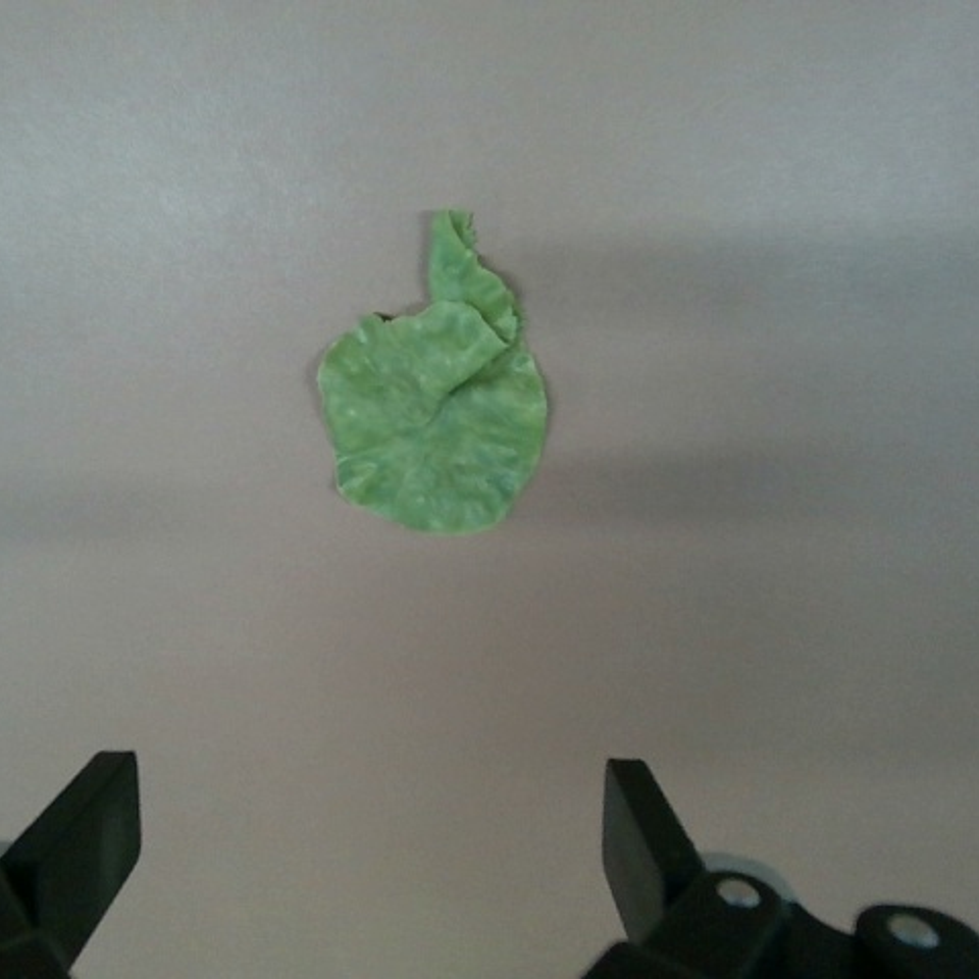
**Relative to the gripper's current aim, how far over and up or down is the wrinkly green lettuce at 431,396, in m? Reply in plain English.**
0.014 meters right and 0.091 meters up, then it's aligned.

**Please estimate how far the wrinkly green lettuce at 431,396 lies ahead of the gripper tips along its pointing axis. [m] Reply in plain English.**
0.213 meters from the fingertips.

